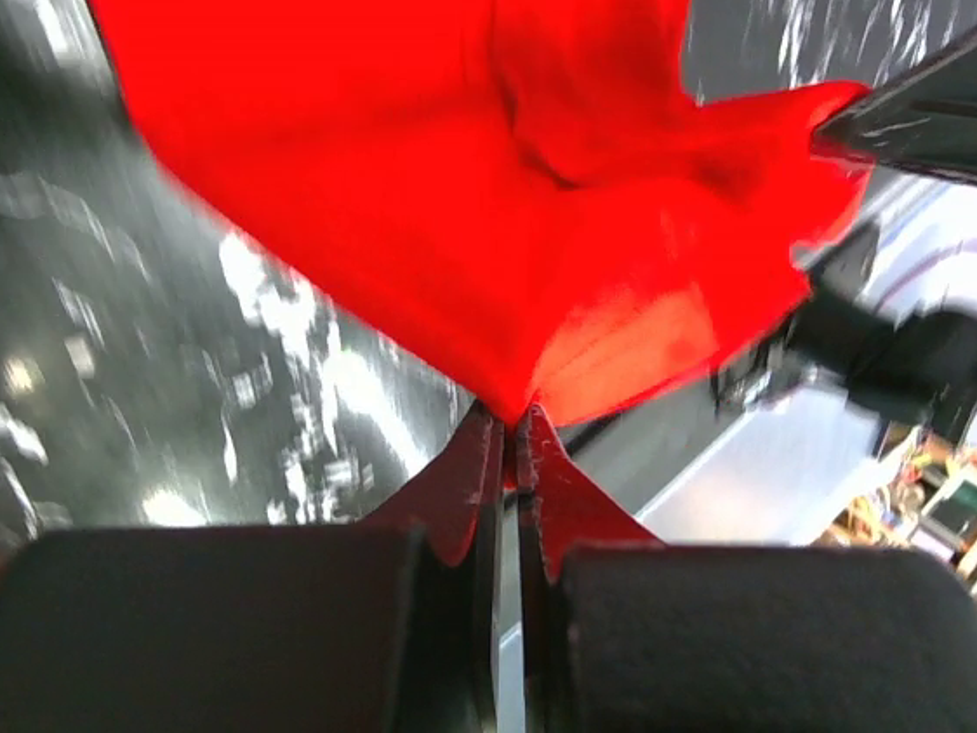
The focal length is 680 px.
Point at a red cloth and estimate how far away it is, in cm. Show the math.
Position in the image: (423, 94)
Edges: (162, 161), (814, 161)
Apparent span = 814 - 162 = 652 px
Real span ≈ 22.5 cm
Depth = focal length * real span / apparent span = 680 * 22.5 / 652 = 23.5 cm
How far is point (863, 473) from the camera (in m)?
0.949
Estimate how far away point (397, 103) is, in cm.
23.4
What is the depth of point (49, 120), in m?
0.180
